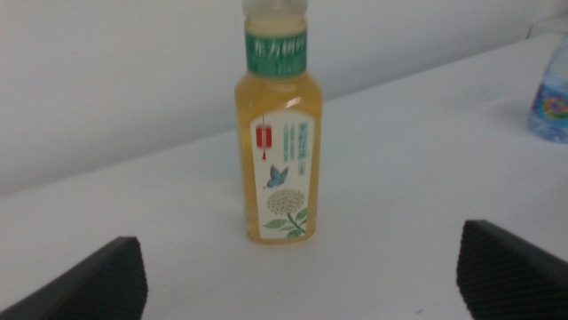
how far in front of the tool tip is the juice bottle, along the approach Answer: roughly 161 mm
